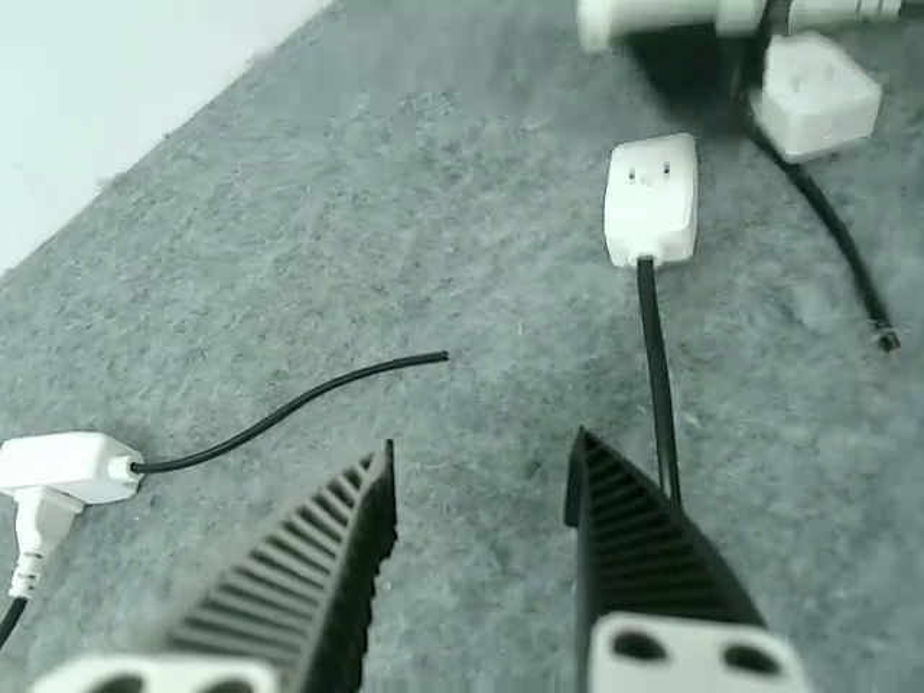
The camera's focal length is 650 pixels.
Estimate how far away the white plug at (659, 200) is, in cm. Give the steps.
Actual size ~ 3.1 cm
Opposite edges: (605, 200), (696, 200)
Size in pixels = 696 - 605 = 91 px
Distance from the camera = focal length * actual size / size in pixels = 650 * 3.1 / 91 = 22.1 cm
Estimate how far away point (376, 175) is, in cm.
32.0
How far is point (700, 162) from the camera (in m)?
0.252
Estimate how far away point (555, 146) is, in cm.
28.6
